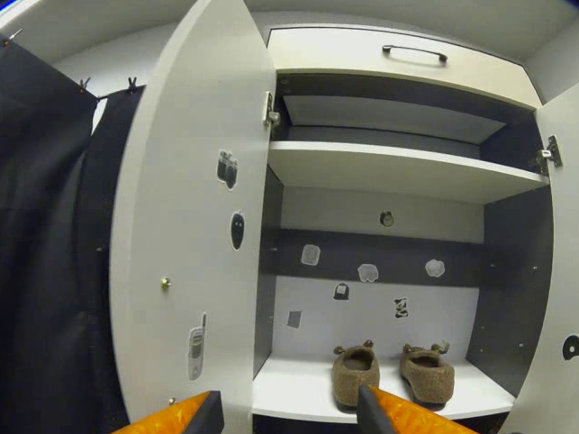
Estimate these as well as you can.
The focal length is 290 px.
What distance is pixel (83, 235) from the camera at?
891 mm
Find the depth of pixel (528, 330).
357 mm
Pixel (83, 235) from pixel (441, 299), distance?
1200 mm
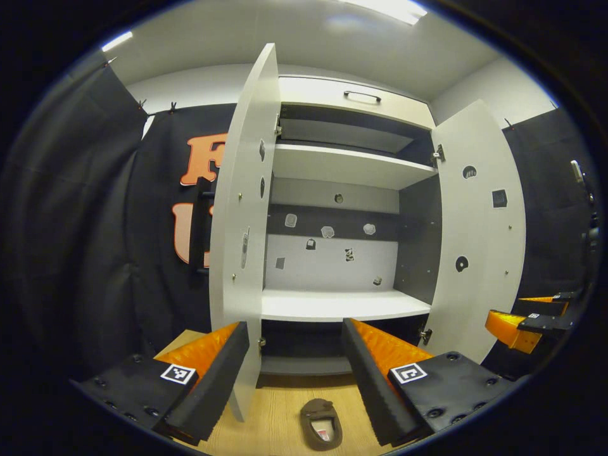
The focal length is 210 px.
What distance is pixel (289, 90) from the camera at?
500 mm
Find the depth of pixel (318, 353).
540 mm
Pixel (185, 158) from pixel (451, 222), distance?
1226 mm
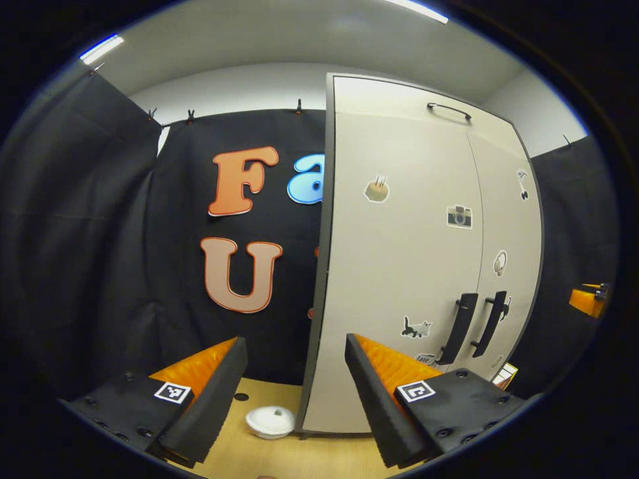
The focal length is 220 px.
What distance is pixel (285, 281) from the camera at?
754 mm
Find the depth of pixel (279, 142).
792 mm
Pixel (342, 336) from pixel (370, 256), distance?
155 mm
